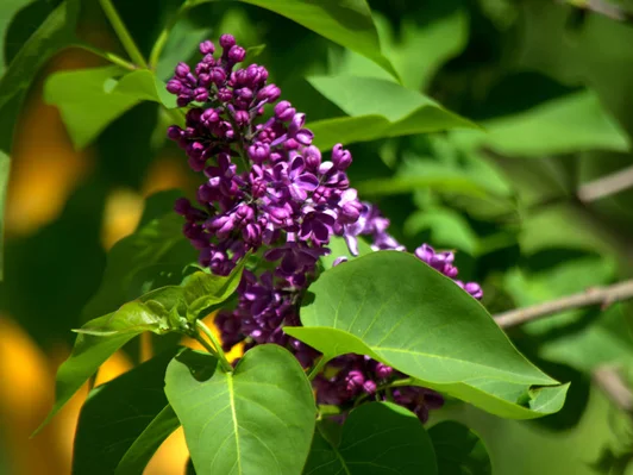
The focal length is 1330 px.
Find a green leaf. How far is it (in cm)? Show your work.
Location: (422, 332)
Opposite edges: (315, 282), (563, 399)
Apparent span = sqrt((563 - 315)^2 + (399 - 282)^2) = 274 px
Real span: about 8.2 cm
Distance from the camera = focal length * real span / apparent span = 1330 * 8.2 / 274 = 39.8 cm
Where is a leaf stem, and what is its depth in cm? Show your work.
Location: (108, 56)
Opposite edges: (77, 43), (136, 68)
Apparent span = sqrt((136 - 77)^2 + (68 - 43)^2) = 64 px
Real span: about 2.3 cm
Distance from the camera = focal length * real span / apparent span = 1330 * 2.3 / 64 = 47.8 cm
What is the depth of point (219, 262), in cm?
41.3
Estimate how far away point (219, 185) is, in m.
0.410
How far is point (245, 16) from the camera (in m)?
0.533
